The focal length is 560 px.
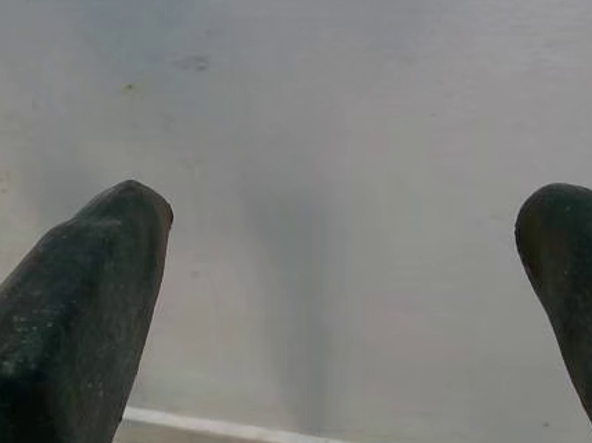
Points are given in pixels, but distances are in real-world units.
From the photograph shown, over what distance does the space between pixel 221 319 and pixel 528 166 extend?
1.398 feet

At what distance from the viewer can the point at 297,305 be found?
70.1 centimetres

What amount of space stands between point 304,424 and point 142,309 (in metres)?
0.829

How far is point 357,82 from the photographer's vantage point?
1.639ft

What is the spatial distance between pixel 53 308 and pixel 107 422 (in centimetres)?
2.2

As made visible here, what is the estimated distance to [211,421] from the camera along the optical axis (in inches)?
35.57

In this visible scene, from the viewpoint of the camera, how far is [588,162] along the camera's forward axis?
50.8 cm

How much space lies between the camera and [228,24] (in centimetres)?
48.9

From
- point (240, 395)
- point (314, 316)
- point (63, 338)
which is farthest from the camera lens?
point (240, 395)

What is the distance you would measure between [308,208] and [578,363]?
0.518 metres

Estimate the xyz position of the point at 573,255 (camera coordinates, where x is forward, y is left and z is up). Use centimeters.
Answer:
(8.5, -4.2, -0.5)

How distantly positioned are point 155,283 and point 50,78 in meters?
0.543

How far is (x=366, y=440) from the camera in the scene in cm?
86.2

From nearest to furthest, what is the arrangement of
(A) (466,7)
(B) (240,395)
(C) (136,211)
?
(C) (136,211), (A) (466,7), (B) (240,395)

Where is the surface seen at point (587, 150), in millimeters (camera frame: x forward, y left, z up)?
(500, -262, 64)

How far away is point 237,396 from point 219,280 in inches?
9.48

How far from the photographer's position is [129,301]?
0.269 feet

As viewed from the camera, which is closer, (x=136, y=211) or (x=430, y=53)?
(x=136, y=211)

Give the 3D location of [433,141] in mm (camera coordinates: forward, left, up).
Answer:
(523, -129, 75)

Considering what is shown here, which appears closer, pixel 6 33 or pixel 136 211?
pixel 136 211

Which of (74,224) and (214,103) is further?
(214,103)

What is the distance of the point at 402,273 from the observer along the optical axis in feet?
2.071

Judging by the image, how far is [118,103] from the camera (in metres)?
0.566
